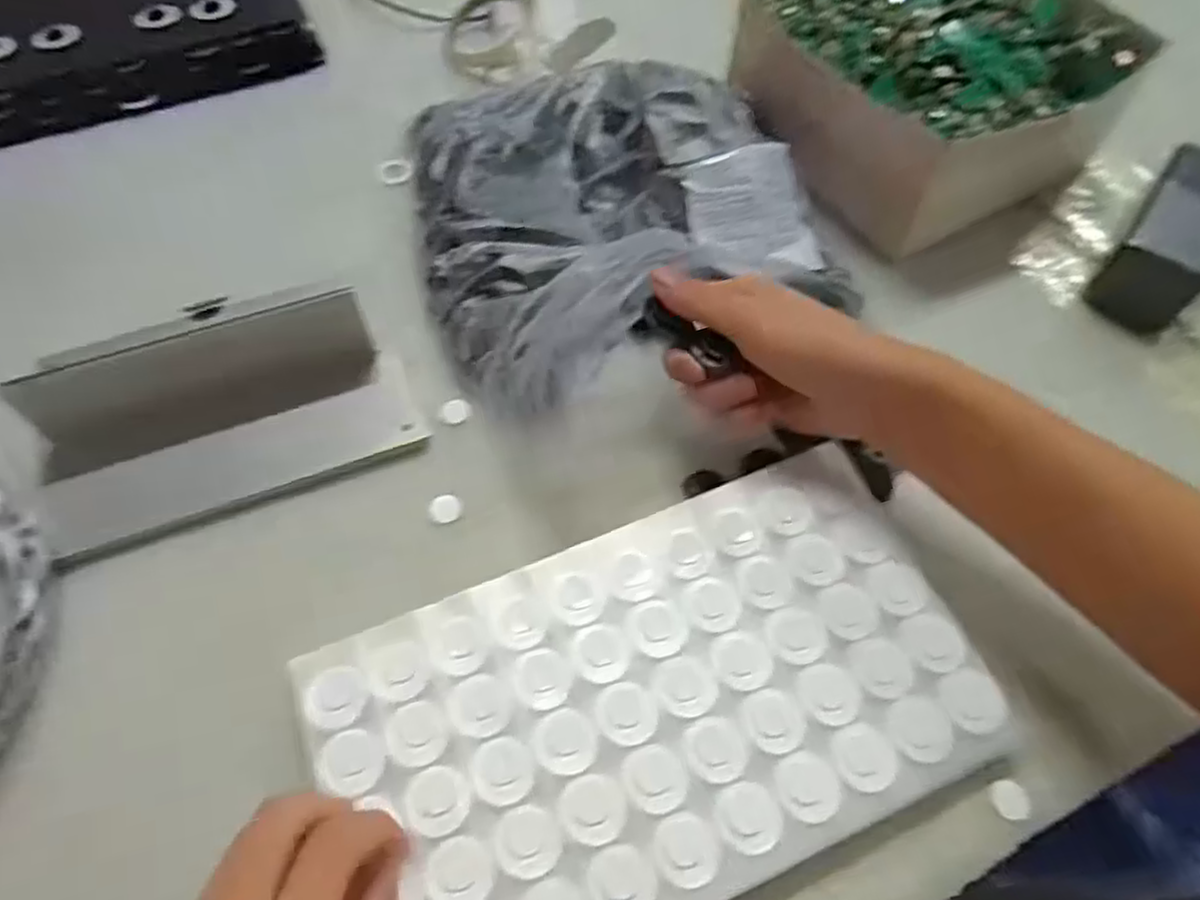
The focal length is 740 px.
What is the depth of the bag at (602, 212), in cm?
46.8
